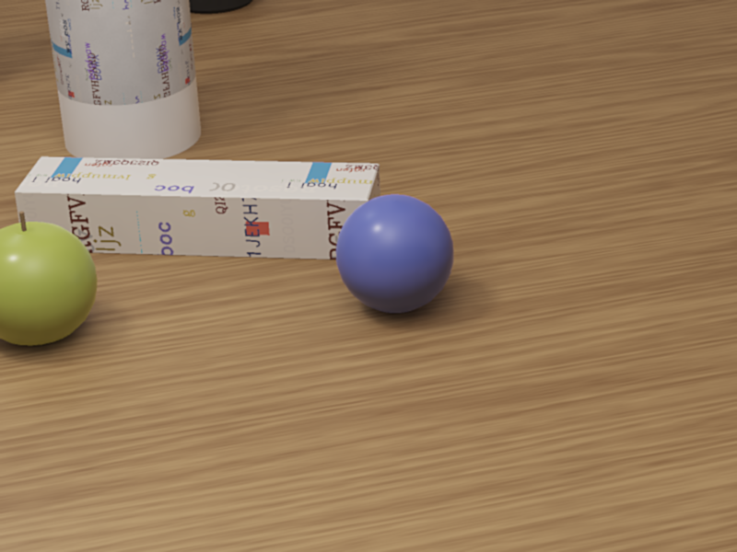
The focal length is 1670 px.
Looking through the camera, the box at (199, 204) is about 36.0 in away.
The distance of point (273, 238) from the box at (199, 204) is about 1.7 in.
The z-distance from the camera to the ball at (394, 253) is 32.6 in.
